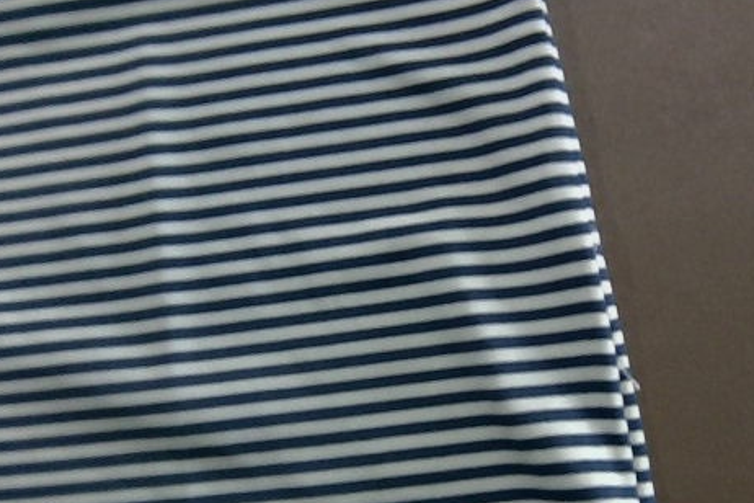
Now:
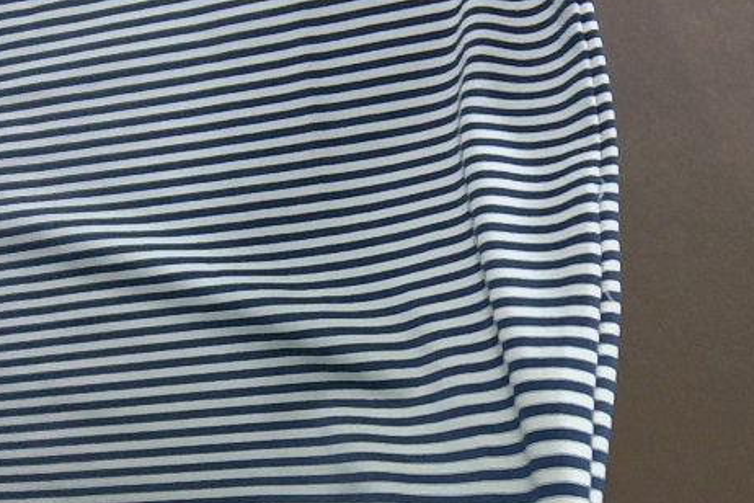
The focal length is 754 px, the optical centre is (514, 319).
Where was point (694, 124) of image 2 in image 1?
[648, 161]
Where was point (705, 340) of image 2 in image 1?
[665, 437]
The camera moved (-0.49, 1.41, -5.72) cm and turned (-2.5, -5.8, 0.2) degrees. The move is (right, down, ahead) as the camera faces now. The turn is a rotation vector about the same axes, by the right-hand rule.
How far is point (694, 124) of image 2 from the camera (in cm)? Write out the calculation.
Match in image 1: (648, 161)
Lens distortion: small
With the camera's turn undone = (648, 161) rotated by (2.5, 5.8, -0.2) degrees = (730, 121)
Disparity in x = 730 - 694 = 36 px
Pixels from centre = 730 - 514 = 216 px
Depth = (focal length * move right - pixels from centre * move ahead) / disparity = (754 * (-0.49) - 216 * (-5.72)) / 36 = (-369.46 - (-1235.52)) / 36 = 866.06 / 36 = 24.1 cm
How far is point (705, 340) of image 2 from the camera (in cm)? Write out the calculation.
Match in image 1: (665, 437)
Lens distortion: small
With the camera's turn undone = (665, 437) rotated by (2.5, 5.8, -0.2) degrees = (746, 405)
Disparity in y = 405 - 340 = 65 px
Pixels from centre = 405 - 319 = 86 px
Depth = (focal length * move down - pixels from centre * move ahead) / disparity = (754 * 1.41 - 86 * (-5.72)) / 65 = (1063.14 - (-491.92)) / 65 = 1555.06 / 65 = 23.9 cm
